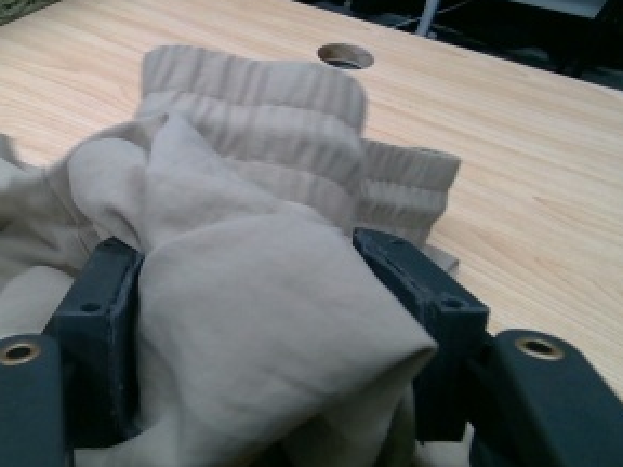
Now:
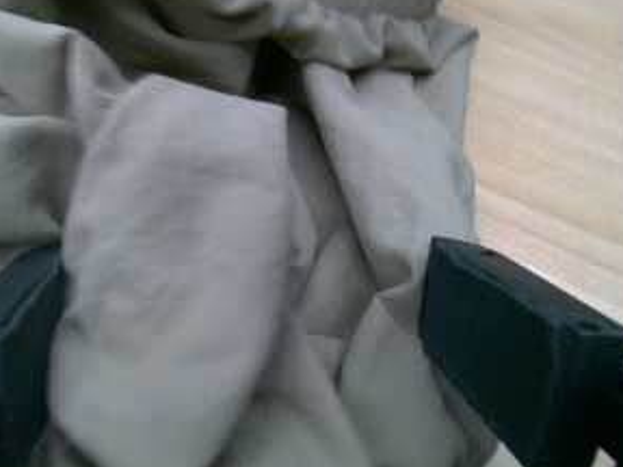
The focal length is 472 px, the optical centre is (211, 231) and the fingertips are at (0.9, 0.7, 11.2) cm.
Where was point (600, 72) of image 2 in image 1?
[525, 286]
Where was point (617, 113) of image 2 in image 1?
[539, 320]
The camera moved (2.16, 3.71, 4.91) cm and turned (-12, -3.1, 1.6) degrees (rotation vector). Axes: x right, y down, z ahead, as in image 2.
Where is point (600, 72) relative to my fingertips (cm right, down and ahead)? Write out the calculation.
Match in image 1: (525, 286)
Lens distortion: small
Corrected for the turn = (525, 286) rotated by (12, 3.1, -1.6) degrees = (563, 177)
Parallax in y = 177 − 72 = 105 px
Pixels from centre = 177 − 231 = -54 px
Depth = (focal length × move down − pixels from centre × move ahead) / parallax = (472 × 3.71 − (-54) × 4.91) / 105 = (1751.12 − (-265.14)) / 105 = 2016.26 / 105 = 19.2 cm
Right of the camera ≈ 16.0 cm
Down from the camera ≈ -6.5 cm
Offset = (right, down, depth) − fingertips = (16.0, -6.5, 19.2) − (0.9, 0.7, 11.2) = (15.1, -7.2, 8.0) cm
Between the fingers? no
